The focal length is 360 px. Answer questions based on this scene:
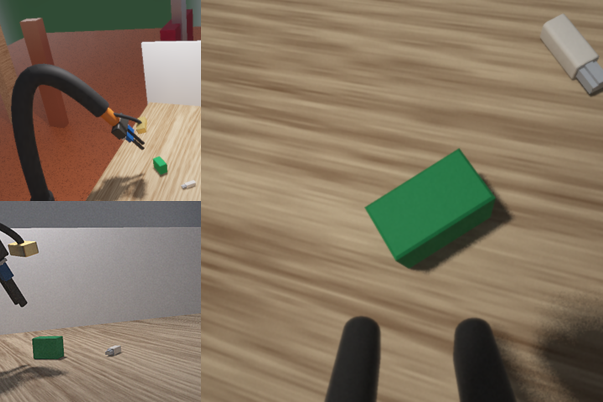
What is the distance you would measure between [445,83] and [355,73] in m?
0.07

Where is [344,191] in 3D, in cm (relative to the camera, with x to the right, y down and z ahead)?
(-3.7, -0.6, 23.4)

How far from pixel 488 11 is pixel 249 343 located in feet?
0.88

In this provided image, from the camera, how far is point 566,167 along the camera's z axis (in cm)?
21.4

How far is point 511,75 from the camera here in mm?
237

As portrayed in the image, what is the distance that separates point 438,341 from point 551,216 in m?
0.10

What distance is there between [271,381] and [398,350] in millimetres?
76

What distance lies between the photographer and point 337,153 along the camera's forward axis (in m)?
0.24

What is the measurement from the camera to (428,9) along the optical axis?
0.860 ft

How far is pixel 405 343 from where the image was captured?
20.3cm

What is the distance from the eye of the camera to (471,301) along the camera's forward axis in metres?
0.20

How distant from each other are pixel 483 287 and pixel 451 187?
6.5cm

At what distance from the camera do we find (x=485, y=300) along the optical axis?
0.20m

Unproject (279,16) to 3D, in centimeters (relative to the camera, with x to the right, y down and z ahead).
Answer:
(-9.5, -14.3, 28.4)

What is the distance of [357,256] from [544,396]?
12.6 centimetres

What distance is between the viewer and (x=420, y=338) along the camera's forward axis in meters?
0.20

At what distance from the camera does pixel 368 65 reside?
258mm

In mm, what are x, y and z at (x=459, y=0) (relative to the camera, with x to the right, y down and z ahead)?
(41, -143, 259)
